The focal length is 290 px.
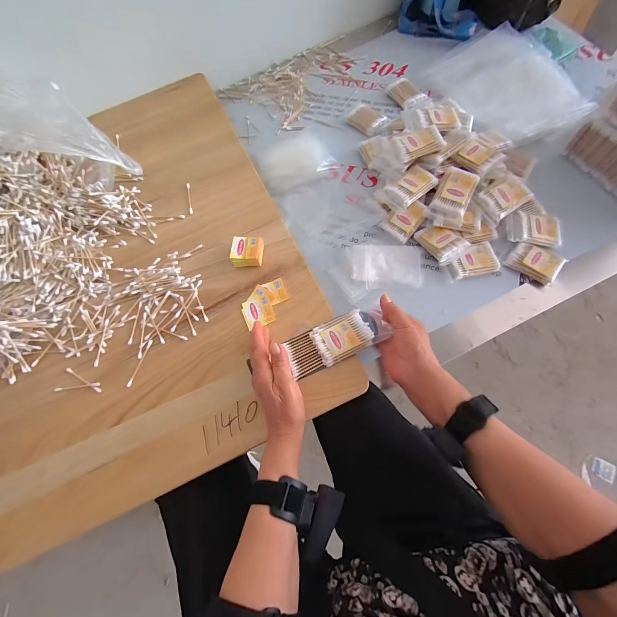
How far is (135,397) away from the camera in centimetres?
42.3

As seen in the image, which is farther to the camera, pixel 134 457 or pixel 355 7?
pixel 355 7

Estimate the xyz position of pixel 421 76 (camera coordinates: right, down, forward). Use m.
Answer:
(0.250, -0.512, 0.647)

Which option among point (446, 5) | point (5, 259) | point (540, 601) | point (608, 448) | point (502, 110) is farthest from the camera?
point (608, 448)

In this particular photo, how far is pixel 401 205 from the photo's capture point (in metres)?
0.497

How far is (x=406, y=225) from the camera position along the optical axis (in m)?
0.513

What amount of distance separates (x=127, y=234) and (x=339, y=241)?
0.375 m

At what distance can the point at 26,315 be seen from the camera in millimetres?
453

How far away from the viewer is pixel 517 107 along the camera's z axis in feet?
1.860

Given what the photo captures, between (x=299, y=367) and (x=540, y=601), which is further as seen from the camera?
(x=299, y=367)

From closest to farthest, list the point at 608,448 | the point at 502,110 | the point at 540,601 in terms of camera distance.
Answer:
the point at 540,601, the point at 502,110, the point at 608,448

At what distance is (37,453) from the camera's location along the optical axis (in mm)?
413

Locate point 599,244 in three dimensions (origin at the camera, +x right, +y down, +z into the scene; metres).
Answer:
(0.550, -0.121, 0.554)

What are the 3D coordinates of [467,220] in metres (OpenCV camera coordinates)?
(0.268, -0.149, 0.494)

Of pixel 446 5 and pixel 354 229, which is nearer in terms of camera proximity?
pixel 354 229

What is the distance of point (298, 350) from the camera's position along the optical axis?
42.2 centimetres

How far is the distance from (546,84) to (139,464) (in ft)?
3.223

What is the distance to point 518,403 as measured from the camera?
2.732 ft

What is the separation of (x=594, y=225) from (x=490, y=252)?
0.254m

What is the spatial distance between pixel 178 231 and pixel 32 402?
1.102 feet

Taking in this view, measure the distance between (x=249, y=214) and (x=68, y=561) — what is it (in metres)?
1.091

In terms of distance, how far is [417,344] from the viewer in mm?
351

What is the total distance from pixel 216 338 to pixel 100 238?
0.286 m
